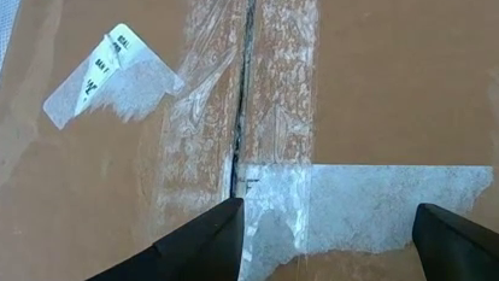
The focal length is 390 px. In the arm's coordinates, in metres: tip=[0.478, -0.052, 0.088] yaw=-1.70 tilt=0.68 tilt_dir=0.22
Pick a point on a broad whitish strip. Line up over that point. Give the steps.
Broad whitish strip: at (370, 210)
Spot straight below the gripper: (337, 226)
Error right in the image ~ 0.010 m
Error up in the image ~ 0.004 m
Image right, in the arm's axes = (cos(yaw), sin(yaw)) = (cos(-1.70), sin(-1.70)) = (-0.129, -0.992)
Image up, in the arm's axes = (-sin(yaw), cos(yaw)) = (0.992, -0.129)
Move = error right * image right + error up * image up = 0.010 * (-0.129, -0.992) + 0.004 * (0.992, -0.129) = (0.003, -0.010) m
Goal = tip + move = (0.478, -0.052) + (0.003, -0.010) = (0.481, -0.062) m
Distance to move = sqrt(0.003**2 + (-0.010)**2) = 0.010 m
Already lined up (within 0.02 m)? 0.010 < 0.02, so yes
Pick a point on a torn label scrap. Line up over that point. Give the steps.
Torn label scrap: at (112, 76)
Spot straight below the gripper: (337, 226)
Error right in the image ~ -0.077 m
Error up in the image ~ 0.054 m
Image right, in the arm's axes = (cos(yaw), sin(yaw)) = (cos(-1.70), sin(-1.70)) = (-0.129, -0.992)
Image up, in the arm's axes = (-sin(yaw), cos(yaw)) = (0.992, -0.129)
Move = error right * image right + error up * image up = -0.077 * (-0.129, -0.992) + 0.054 * (0.992, -0.129) = (0.064, 0.069) m
Goal = tip + move = (0.478, -0.052) + (0.064, 0.069) = (0.542, 0.017) m
Distance to move = sqrt(0.064**2 + 0.069**2) = 0.094 m
Already lined up (within 0.02 m)? 0.094 >= 0.02, so no
